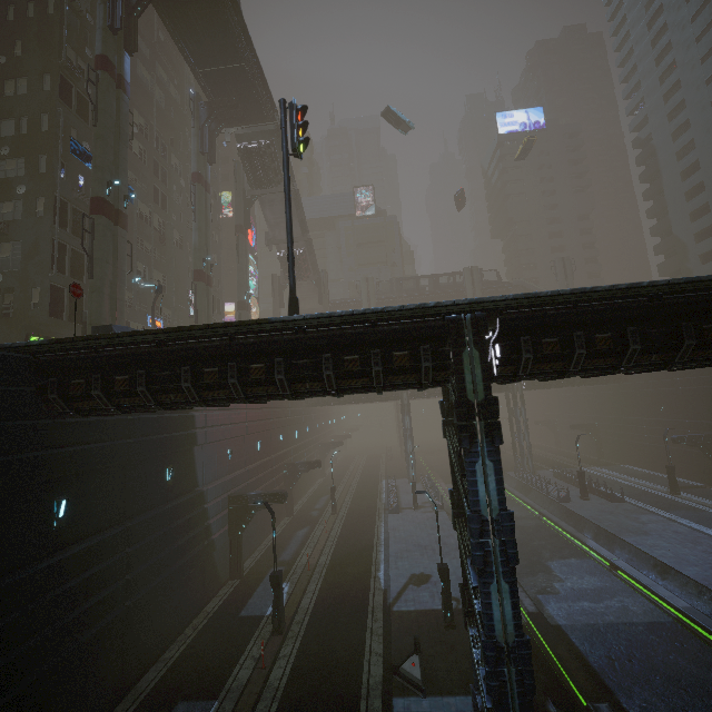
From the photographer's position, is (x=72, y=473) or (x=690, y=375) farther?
(x=690, y=375)

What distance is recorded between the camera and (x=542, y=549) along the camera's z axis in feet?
81.6

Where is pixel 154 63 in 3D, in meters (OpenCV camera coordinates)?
(-21.59, -31.22, 38.06)

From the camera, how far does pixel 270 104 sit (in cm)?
3406

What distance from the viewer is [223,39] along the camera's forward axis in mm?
27219

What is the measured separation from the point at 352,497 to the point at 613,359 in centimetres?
3369

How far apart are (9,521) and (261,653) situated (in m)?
10.0

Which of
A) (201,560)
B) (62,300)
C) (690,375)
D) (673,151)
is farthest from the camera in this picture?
(673,151)

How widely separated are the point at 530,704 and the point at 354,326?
10.3 metres

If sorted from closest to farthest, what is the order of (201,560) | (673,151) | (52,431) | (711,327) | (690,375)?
(711,327) → (52,431) → (201,560) → (690,375) → (673,151)

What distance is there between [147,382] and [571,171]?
3471 inches

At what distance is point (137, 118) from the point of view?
1361 inches

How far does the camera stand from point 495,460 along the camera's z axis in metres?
9.48

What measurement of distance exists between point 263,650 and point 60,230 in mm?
26472

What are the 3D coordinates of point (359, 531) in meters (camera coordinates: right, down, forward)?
(0.31, 13.82, 28.08)

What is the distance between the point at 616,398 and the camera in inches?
1778

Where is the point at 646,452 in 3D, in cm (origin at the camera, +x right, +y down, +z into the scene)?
(3327, 1101, 4072)

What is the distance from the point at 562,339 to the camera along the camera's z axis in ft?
30.8

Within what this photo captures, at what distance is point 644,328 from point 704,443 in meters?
32.6

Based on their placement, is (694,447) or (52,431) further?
(694,447)

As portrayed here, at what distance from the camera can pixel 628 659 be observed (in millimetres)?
14258

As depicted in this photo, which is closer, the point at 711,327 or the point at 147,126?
the point at 711,327

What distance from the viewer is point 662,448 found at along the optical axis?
125ft
